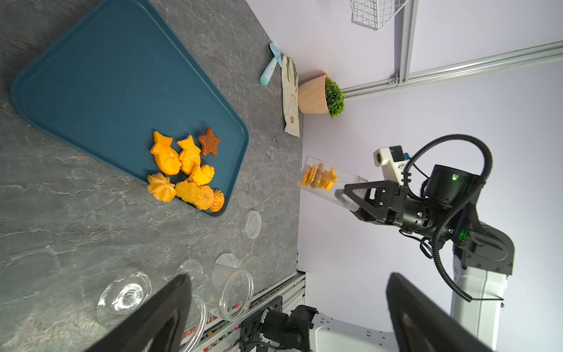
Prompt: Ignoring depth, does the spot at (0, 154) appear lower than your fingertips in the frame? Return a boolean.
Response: False.

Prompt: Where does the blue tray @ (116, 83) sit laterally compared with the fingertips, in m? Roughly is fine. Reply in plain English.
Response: About 0.21 m to the left, I think.

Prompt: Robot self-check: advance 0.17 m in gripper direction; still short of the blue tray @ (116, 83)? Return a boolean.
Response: True

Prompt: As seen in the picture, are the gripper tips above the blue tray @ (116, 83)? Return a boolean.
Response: False.

